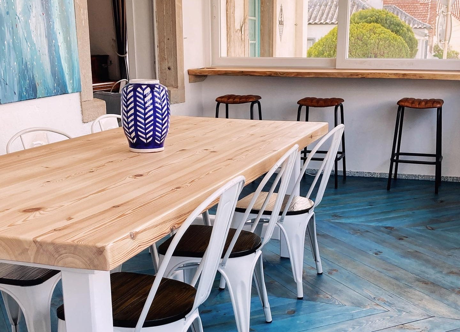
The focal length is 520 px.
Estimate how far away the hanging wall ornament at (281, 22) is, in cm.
524.2
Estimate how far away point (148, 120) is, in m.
2.053
